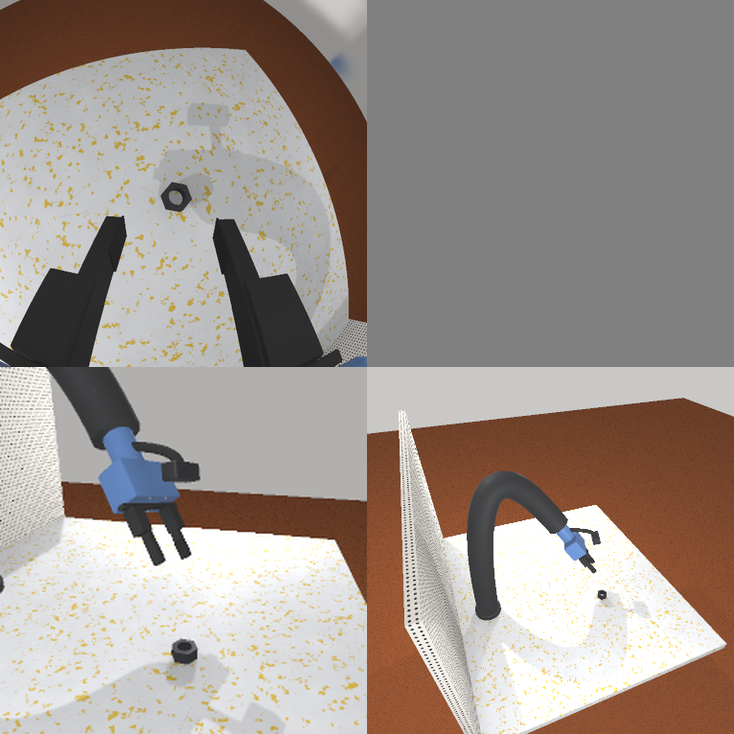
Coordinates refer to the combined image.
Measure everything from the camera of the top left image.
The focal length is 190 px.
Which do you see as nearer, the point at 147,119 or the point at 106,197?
the point at 106,197

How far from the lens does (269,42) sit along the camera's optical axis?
185.8cm

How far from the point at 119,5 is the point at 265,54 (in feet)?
6.100

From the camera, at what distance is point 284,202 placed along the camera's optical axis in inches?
11.09

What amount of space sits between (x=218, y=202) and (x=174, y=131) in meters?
0.117

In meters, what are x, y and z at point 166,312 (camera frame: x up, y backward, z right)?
(-0.165, -0.197, -0.019)

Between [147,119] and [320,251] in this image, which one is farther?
[320,251]

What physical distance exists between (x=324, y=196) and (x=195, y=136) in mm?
304

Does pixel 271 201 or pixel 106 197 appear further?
pixel 271 201

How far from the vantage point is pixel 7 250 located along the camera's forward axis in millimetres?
159

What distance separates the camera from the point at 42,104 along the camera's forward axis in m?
0.221

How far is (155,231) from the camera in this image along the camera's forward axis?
0.724ft

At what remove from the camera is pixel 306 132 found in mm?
1458

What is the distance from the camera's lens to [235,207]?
25.6cm

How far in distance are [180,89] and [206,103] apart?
0.050 metres

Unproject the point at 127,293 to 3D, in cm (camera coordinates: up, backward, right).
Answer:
(-13.5, -19.2, -6.7)

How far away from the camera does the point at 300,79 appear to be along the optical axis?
5.735 ft
